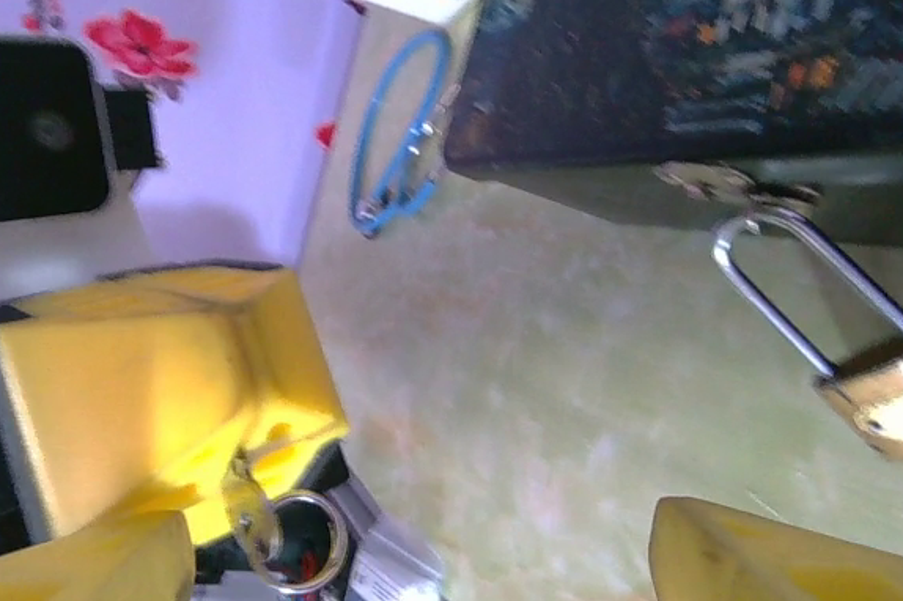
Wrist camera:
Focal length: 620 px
The fingertips will meet the box at 719,57 after a gripper-frame move of 6.2 centimeters to the right, 6.4 centimeters up and 6.5 centimeters forward.
